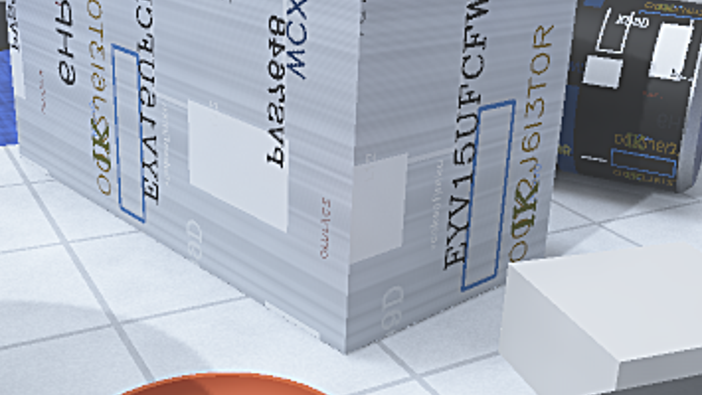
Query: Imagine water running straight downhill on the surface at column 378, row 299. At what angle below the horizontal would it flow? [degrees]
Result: Roughly 90 degrees.
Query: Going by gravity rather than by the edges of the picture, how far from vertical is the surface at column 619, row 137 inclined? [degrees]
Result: Roughly 16 degrees.
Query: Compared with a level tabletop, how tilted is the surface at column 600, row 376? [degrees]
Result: Roughly 90 degrees.
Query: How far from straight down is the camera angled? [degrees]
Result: Roughly 69 degrees.
